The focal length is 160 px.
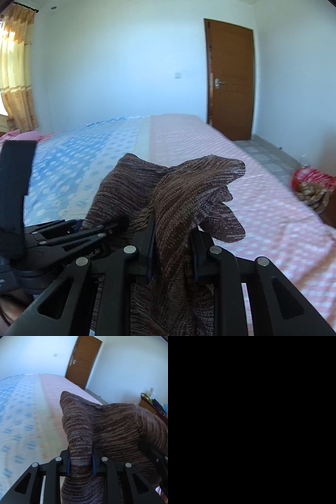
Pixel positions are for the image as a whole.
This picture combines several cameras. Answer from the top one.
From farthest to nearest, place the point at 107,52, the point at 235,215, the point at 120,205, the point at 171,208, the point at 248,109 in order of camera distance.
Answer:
the point at 248,109 → the point at 107,52 → the point at 235,215 → the point at 120,205 → the point at 171,208

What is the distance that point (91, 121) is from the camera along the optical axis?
2099 millimetres

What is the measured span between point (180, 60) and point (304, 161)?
83.99 inches

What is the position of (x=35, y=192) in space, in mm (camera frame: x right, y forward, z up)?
(-473, 414, -78)

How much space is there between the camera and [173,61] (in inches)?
73.81

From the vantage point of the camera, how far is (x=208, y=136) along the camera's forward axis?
0.764 m

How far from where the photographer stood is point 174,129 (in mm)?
885

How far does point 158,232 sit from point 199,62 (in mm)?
2455

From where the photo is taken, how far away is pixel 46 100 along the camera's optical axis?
1.740 metres

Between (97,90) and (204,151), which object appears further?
(97,90)

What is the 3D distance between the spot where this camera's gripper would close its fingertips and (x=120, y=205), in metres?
0.056

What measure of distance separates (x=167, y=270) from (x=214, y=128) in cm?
248.1

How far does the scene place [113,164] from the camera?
20.95 inches

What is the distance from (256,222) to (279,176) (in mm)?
1547

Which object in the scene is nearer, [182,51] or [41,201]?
[41,201]

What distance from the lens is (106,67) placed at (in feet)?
5.896

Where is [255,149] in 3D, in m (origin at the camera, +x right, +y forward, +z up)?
(1.282, 2.085, 0.289)

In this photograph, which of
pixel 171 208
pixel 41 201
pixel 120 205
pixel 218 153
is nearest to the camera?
pixel 171 208

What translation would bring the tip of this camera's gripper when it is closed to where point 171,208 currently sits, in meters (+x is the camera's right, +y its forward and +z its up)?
(-0.001, -0.033, 0.020)

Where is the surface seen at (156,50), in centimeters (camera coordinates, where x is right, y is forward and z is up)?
(-16.3, 177.4, 165.4)

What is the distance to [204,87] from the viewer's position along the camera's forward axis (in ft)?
6.858

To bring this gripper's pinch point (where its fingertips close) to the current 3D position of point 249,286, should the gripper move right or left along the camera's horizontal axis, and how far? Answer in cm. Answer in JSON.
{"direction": "right", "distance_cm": 3.6}

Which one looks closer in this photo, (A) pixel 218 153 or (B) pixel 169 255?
(B) pixel 169 255

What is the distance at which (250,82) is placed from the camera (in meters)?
2.038

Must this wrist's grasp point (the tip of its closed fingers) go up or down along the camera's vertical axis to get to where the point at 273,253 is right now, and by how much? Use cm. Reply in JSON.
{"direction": "down", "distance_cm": 10.2}

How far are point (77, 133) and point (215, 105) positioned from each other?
190.9 centimetres

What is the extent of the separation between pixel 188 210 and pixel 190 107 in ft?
7.645
